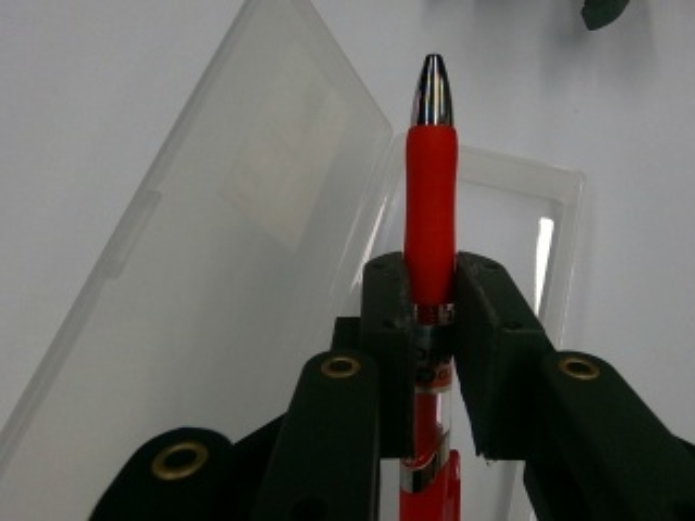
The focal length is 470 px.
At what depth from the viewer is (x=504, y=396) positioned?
0.074m

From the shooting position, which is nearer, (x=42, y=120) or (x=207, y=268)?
(x=207, y=268)

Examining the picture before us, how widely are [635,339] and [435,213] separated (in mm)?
111

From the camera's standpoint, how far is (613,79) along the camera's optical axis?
198mm

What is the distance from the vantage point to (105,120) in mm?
227

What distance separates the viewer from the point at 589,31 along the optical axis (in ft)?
0.689

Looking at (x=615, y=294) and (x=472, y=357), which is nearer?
(x=472, y=357)

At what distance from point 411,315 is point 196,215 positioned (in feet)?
0.202

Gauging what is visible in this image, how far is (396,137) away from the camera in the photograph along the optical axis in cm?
20.3

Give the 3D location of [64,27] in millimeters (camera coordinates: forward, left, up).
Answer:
(255, 145, 120)

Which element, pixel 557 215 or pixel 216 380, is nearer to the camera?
pixel 216 380

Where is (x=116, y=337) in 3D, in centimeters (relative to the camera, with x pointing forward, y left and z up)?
(10.1, 4.7, -1.6)

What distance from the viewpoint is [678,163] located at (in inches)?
7.07

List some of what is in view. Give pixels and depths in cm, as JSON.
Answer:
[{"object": "red pen", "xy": [431, 218], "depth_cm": 9.4}]

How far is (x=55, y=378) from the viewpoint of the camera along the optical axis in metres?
0.093

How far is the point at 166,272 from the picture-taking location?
0.361 ft

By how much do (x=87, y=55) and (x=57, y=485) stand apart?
0.729 ft

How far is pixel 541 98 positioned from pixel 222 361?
0.169m
